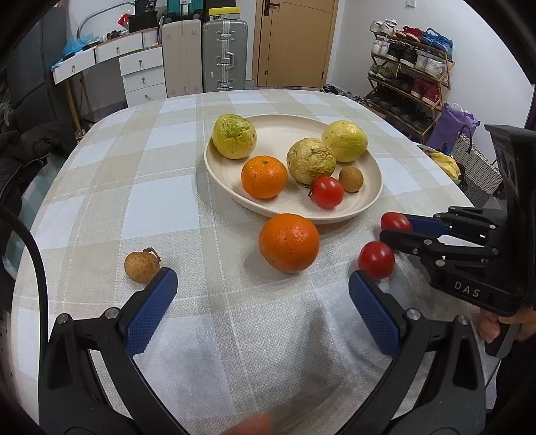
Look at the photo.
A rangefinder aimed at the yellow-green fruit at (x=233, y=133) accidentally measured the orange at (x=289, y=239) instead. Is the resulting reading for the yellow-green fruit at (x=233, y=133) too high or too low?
too low
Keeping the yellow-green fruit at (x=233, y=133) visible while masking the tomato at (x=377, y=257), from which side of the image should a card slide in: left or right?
right
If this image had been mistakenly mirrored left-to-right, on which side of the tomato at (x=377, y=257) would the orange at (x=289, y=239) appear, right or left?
right
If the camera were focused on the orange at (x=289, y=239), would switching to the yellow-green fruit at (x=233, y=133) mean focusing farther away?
yes
